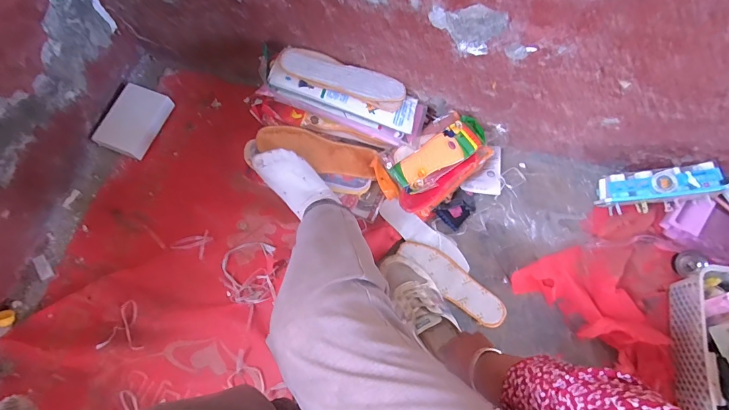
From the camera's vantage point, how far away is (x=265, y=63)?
27.92 inches

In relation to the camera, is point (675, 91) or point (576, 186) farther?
point (576, 186)

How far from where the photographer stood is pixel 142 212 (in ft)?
2.602

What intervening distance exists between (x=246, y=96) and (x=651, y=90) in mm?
792

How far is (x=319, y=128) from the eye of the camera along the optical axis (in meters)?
0.773

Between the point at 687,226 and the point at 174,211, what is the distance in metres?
1.023

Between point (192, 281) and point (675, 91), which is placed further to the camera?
point (192, 281)

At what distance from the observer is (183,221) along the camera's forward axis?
0.783 metres

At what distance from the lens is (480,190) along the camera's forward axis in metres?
0.786

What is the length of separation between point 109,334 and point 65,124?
0.424 metres

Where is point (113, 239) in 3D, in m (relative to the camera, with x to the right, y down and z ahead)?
(-0.515, 0.071, 0.774)

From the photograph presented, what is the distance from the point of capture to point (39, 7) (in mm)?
644

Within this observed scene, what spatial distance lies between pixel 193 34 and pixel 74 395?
0.736 meters

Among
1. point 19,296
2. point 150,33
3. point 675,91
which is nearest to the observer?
point 675,91

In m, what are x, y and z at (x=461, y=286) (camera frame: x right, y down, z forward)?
(0.189, 0.159, 0.738)

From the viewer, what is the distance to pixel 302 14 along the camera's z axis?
653 millimetres

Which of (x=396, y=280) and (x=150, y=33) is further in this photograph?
(x=150, y=33)

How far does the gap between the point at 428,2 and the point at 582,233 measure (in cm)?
53.3

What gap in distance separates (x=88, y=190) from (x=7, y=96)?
0.744 feet

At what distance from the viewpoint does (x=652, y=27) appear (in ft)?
1.660

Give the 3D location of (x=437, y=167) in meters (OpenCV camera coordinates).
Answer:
(0.142, -0.073, 0.737)

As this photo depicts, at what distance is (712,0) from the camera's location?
1.489ft

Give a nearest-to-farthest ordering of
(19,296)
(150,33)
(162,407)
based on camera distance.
(162,407), (19,296), (150,33)
